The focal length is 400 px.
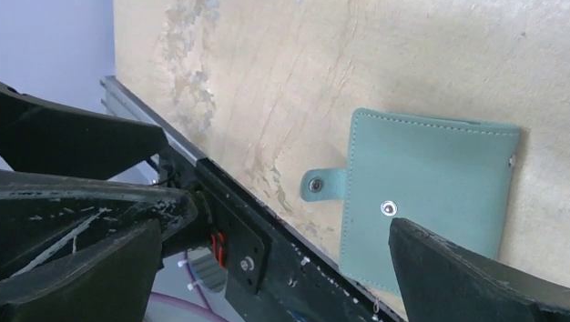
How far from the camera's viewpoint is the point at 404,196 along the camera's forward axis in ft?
0.702

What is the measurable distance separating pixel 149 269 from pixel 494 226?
0.541 ft

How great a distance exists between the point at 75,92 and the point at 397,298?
516mm

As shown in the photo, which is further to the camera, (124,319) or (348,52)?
(348,52)

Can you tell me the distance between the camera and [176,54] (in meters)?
0.414

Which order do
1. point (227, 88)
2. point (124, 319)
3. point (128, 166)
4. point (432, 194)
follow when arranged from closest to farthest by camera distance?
point (124, 319), point (432, 194), point (128, 166), point (227, 88)

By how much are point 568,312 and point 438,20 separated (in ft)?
0.578

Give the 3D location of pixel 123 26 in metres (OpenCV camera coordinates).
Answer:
(-0.208, -0.173, 0.503)

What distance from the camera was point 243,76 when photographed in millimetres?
337

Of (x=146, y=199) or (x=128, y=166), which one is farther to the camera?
(x=128, y=166)

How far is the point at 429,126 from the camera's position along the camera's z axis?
202 millimetres

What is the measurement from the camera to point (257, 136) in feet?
1.113

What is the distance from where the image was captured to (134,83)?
20.26 inches

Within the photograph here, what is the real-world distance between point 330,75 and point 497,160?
0.386ft

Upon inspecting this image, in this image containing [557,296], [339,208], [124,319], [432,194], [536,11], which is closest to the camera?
[557,296]

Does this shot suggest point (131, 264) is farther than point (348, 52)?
No

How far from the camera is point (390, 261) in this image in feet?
0.734

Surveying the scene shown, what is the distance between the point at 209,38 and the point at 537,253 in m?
0.300

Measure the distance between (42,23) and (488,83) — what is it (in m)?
0.522

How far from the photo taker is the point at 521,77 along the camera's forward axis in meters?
0.181

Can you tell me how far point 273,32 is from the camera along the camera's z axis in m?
0.297

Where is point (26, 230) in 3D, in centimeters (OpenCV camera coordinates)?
(-8.7, 2.4, 13.1)

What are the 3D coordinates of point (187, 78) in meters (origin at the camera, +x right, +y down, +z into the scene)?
(-0.102, -0.085, 0.407)
